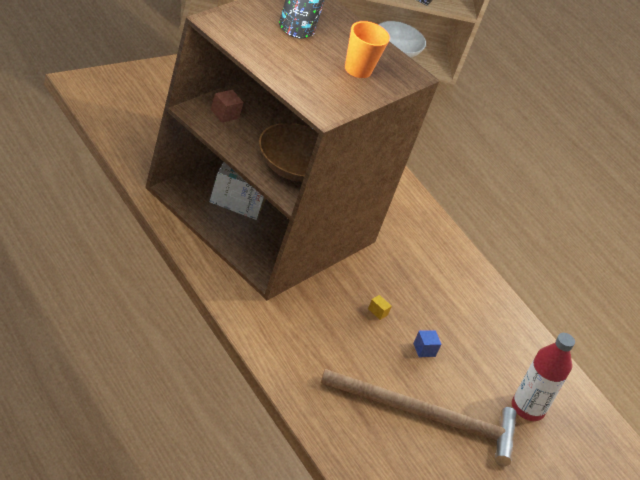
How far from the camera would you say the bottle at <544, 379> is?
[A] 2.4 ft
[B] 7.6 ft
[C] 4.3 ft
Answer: [B]
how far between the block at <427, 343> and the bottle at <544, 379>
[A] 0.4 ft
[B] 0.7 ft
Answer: [B]
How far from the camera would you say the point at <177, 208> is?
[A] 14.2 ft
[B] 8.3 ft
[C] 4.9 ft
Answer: [B]
